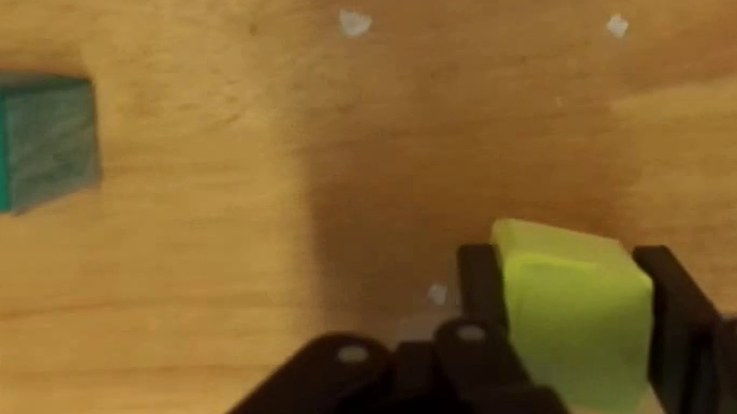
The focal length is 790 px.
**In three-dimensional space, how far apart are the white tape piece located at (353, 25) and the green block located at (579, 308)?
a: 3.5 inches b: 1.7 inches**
a

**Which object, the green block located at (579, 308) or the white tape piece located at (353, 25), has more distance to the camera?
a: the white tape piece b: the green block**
a

